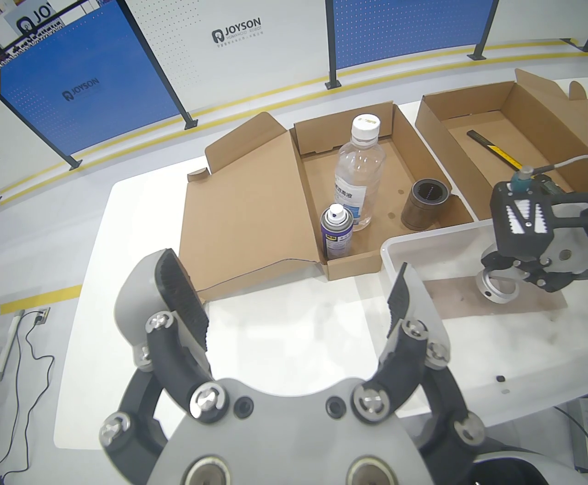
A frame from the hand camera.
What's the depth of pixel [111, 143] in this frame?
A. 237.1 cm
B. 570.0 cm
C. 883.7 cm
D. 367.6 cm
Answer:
A
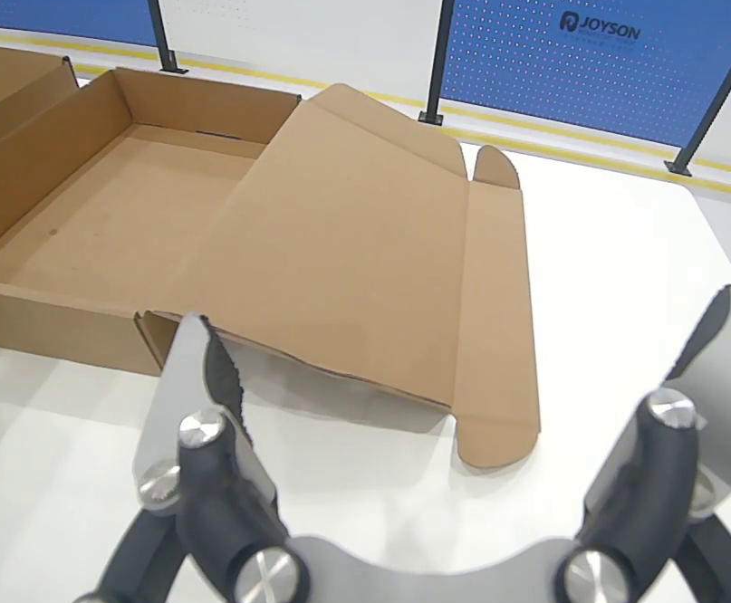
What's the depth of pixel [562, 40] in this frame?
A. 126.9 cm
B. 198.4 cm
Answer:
B
